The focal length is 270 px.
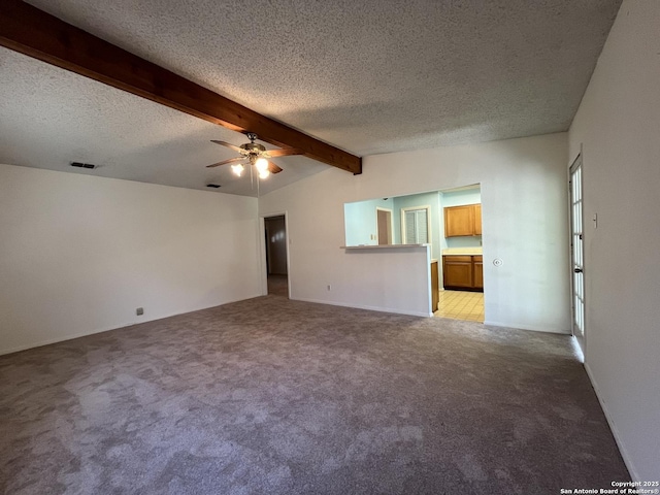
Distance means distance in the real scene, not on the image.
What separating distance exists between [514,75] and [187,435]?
141 inches

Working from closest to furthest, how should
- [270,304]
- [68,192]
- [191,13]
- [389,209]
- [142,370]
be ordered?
[191,13] → [142,370] → [68,192] → [270,304] → [389,209]

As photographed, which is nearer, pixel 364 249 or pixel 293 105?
pixel 293 105

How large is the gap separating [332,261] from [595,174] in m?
4.06

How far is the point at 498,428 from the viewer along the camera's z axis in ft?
5.82

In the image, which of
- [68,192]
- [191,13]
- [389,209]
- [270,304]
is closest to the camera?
[191,13]

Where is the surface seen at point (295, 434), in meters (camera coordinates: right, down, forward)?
(-0.23, 1.23, 1.80)

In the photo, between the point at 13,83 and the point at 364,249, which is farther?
the point at 364,249

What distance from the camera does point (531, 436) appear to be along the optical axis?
169 centimetres

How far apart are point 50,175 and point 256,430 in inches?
182

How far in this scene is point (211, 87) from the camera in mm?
2449

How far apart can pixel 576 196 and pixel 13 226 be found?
6.87 meters

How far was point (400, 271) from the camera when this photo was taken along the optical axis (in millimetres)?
4664

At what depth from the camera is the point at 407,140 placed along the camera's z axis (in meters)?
3.88

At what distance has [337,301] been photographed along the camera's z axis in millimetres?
5488

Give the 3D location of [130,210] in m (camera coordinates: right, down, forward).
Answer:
(-3.40, -0.62, 4.68)

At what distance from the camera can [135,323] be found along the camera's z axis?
466 centimetres

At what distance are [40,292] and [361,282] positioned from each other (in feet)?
15.7

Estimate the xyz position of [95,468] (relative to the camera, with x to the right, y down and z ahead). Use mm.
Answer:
(-1358, 1281, 1590)

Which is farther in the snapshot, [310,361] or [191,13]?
[310,361]

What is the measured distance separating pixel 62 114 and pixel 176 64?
1.47 m

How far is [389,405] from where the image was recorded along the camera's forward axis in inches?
81.4

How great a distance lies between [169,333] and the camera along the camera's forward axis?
13.3ft
